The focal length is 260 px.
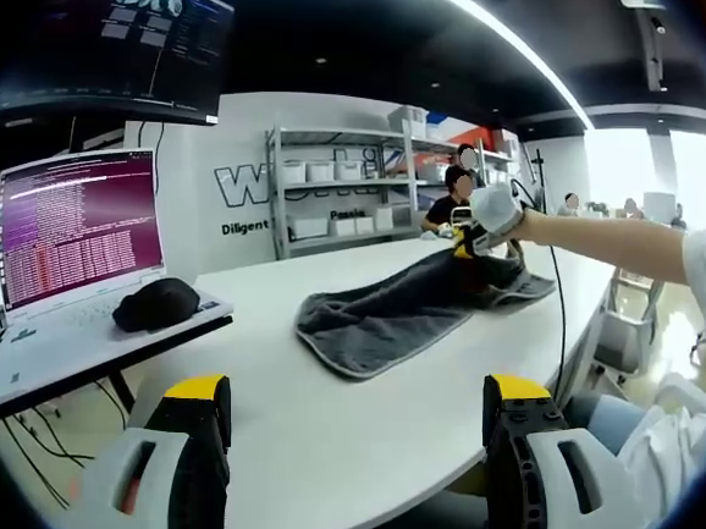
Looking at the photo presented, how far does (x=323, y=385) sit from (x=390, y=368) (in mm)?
91

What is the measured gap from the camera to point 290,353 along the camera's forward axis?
14.90 inches

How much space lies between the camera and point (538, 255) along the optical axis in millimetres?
843

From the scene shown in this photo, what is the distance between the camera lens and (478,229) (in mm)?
432

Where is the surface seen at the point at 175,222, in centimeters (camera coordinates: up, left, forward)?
(43.9, 187.3, 223.4)

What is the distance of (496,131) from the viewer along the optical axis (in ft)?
14.749

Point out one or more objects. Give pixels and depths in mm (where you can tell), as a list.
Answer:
- white desk [326, 425]: 226 mm
- black mouse [155, 303]: 187 mm
- grey towel [393, 315]: 454 mm
- laptop [76, 236]

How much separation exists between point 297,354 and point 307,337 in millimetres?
38

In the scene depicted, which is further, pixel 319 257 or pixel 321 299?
pixel 319 257

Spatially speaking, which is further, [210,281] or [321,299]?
[210,281]

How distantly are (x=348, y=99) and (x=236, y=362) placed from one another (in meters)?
3.619

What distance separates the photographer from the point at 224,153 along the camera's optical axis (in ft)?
8.064

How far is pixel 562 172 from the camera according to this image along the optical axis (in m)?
4.190

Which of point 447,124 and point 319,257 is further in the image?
point 447,124

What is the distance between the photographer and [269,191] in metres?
2.777

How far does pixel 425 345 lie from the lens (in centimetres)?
35.8

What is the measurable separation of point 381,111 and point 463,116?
1906 mm

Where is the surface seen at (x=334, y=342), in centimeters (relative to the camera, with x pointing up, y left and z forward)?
(-11.9, 2.9, 38.1)
